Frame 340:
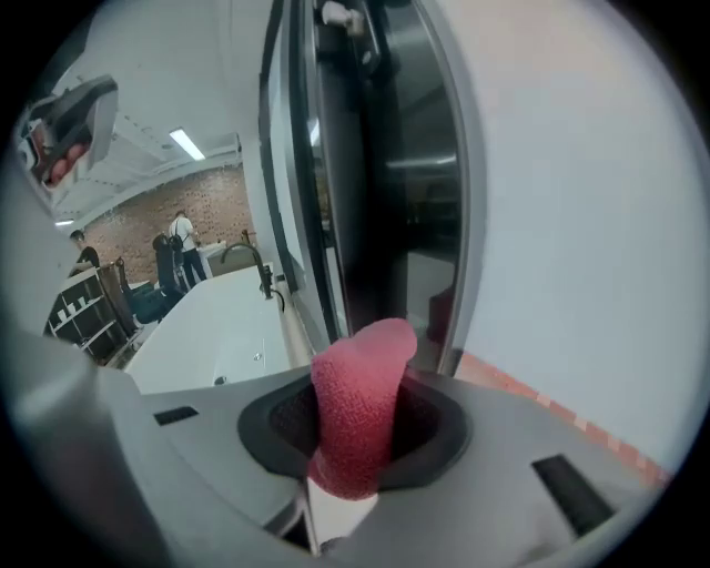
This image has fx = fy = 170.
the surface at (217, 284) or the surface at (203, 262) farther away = The surface at (203, 262)
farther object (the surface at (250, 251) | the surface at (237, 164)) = The surface at (237, 164)
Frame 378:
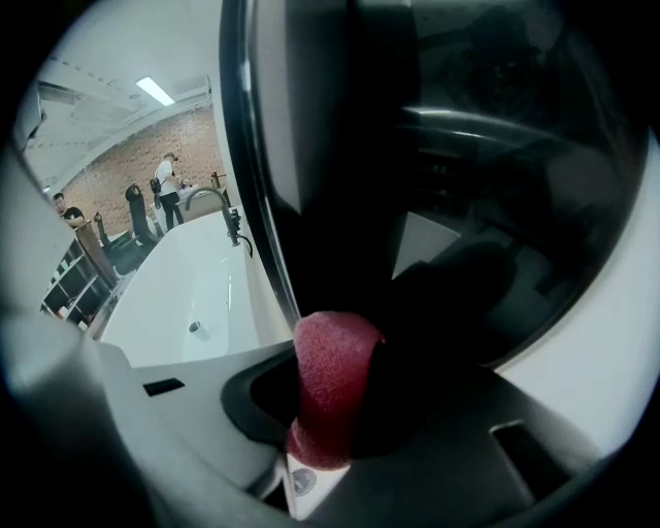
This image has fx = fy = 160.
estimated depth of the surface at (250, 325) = 1 ft
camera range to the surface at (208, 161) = 7 ft
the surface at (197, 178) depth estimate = 7 ft
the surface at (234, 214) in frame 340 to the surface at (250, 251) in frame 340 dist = 7 ft
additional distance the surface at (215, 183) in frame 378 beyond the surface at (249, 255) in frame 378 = 2 ft
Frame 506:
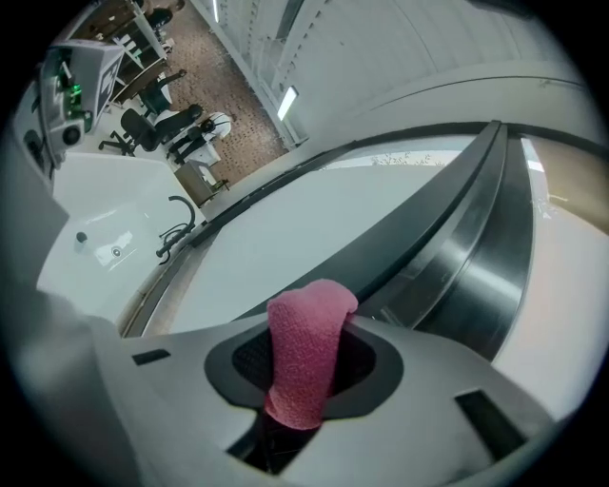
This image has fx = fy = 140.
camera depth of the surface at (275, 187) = 5 ft
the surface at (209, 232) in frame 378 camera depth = 3 ft
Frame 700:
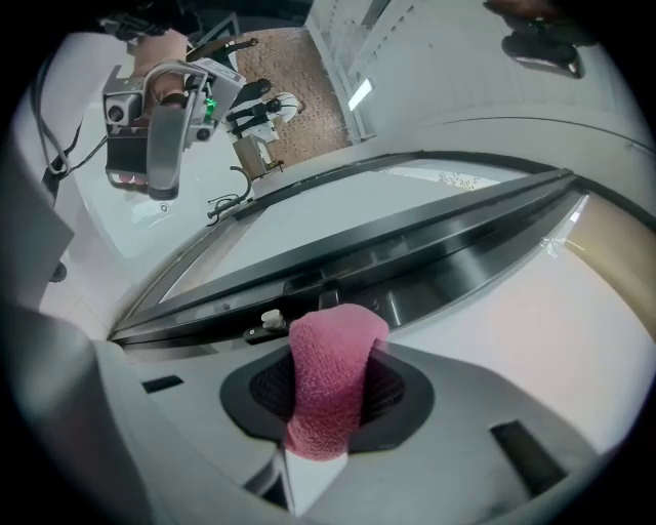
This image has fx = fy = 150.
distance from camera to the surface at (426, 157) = 5 ft
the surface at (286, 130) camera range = 9 ft
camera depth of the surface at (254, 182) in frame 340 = 6 ft
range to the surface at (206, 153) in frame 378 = 7 ft
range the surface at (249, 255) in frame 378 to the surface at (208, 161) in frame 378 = 10 ft
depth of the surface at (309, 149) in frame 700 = 10 ft
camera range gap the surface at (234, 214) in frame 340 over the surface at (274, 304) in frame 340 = 7 ft
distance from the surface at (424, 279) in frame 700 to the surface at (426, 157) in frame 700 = 6 ft
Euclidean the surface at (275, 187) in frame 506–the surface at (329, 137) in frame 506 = 5 ft
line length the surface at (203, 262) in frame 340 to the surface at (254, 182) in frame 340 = 6 ft
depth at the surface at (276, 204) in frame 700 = 5 ft
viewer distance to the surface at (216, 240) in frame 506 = 3 ft
